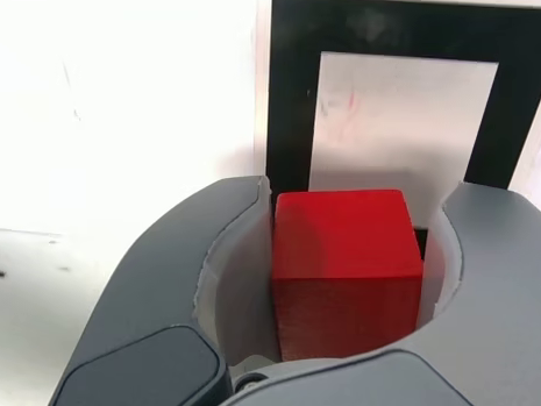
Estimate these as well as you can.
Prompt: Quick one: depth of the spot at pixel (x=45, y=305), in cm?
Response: 24.4 centimeters

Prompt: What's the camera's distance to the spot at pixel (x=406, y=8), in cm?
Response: 15.3 centimeters

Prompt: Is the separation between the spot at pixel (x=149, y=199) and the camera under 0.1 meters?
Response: no

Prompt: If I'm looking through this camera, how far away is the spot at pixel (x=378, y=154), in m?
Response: 0.180 meters

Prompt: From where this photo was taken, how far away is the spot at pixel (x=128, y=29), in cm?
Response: 16.5 centimeters

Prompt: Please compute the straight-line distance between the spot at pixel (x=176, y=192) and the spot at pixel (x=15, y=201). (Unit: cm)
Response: 7.8 centimeters

